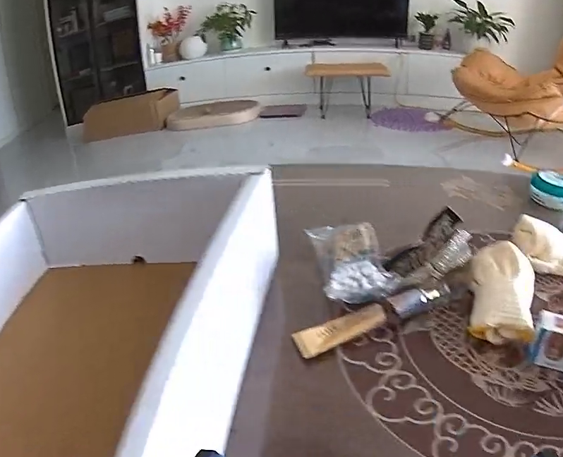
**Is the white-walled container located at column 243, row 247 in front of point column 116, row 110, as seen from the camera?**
yes

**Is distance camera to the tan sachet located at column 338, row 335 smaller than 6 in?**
no

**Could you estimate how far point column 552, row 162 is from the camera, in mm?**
1913 mm

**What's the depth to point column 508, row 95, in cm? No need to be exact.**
172 cm

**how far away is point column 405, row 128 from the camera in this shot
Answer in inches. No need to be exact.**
95 in

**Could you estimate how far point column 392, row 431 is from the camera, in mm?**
264 mm

